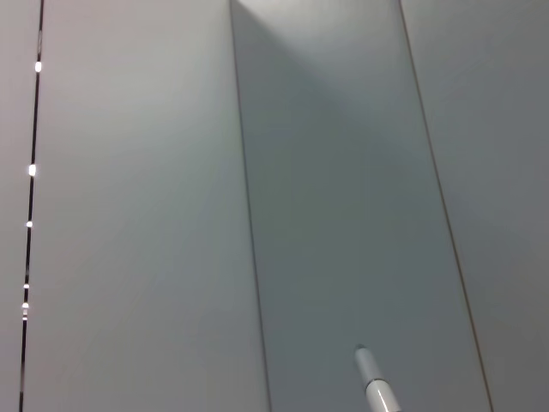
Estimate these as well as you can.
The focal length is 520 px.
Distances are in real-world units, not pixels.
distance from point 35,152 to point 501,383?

~69.9 cm

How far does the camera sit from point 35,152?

~79.6 cm

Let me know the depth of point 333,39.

~73.6 cm

